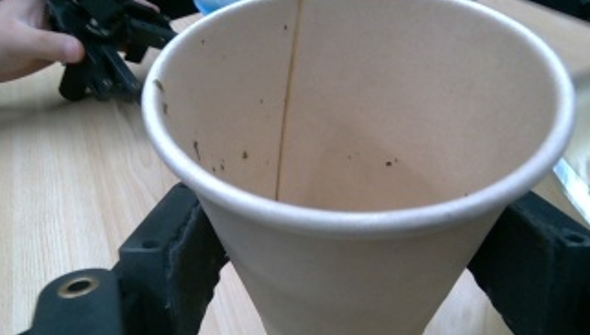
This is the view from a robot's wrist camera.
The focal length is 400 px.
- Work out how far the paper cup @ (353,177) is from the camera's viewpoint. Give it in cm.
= 12.8
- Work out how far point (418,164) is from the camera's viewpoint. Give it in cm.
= 10.8
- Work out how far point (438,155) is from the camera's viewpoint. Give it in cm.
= 9.9
